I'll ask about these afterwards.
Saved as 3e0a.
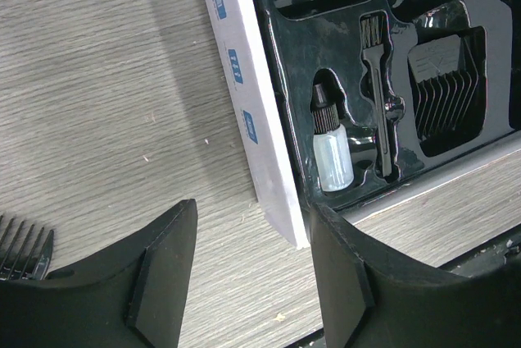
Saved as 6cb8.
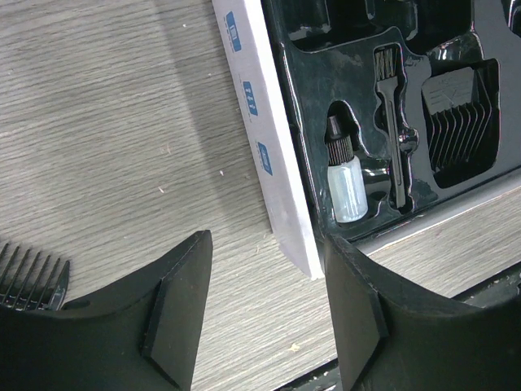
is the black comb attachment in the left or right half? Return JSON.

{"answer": "left"}

